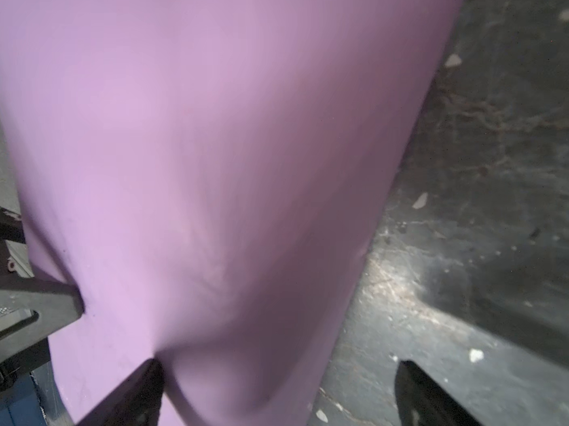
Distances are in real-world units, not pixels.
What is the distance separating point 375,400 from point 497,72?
0.142 m

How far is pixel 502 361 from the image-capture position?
0.103 meters

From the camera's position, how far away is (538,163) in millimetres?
85

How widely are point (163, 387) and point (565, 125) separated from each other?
0.500ft

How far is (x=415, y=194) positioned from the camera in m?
0.106

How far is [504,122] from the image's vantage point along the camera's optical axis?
8.7cm

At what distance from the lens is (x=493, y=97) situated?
0.087 m

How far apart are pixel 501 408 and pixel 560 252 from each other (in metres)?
0.064

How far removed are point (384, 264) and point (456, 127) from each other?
0.057m

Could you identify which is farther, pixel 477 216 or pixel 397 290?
pixel 397 290

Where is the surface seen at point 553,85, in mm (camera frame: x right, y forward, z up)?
(77, 80, 34)

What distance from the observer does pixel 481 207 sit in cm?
9.6

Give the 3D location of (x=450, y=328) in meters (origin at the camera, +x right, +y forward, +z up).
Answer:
(0.067, 0.111, -0.044)

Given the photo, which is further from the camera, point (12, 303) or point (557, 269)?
point (12, 303)

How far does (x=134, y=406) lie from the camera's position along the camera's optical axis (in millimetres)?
73

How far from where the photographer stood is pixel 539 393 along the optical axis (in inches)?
3.91

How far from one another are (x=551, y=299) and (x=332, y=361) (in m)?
0.098

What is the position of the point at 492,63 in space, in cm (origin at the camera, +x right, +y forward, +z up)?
(6.4, 8.6, 4.3)

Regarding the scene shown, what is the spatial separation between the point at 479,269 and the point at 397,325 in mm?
41

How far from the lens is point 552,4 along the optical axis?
0.077 meters
